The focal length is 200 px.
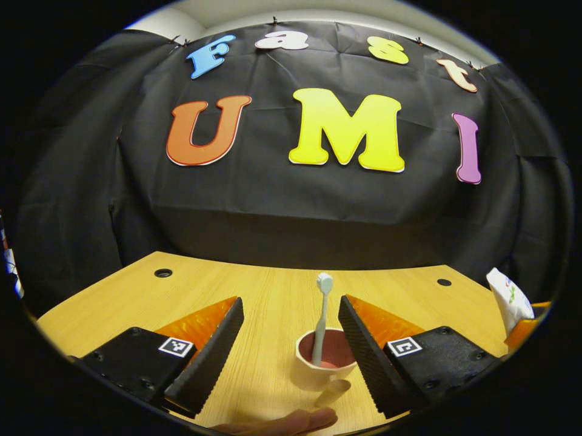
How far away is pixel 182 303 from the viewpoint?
30.0 cm

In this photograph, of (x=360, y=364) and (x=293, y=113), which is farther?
(x=293, y=113)

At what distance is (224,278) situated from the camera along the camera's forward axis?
1.420 feet

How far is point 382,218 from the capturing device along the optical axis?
509mm

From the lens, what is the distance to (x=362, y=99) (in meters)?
0.479

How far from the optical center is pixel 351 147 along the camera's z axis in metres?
0.500

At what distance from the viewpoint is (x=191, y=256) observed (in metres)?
0.546

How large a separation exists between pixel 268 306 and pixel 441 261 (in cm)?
62.7

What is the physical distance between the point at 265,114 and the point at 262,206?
12.67 inches

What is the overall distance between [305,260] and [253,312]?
0.257 meters

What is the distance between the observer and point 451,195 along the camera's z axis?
48.4 centimetres

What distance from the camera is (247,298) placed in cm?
36.1

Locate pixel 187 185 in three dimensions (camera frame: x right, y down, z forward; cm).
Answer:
(-30.9, -11.2, 51.2)

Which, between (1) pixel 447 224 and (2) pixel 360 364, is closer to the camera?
(2) pixel 360 364

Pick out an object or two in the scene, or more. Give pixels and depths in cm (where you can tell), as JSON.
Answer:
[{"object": "toothbrush", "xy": [322, 321]}, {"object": "light wooden desktop", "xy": [272, 303], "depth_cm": 35.1}, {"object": "cup", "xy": [327, 360]}]

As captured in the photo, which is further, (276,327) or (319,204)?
(319,204)

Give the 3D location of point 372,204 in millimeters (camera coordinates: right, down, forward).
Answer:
(228, -45, 509)

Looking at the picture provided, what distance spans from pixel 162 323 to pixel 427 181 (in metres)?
0.772
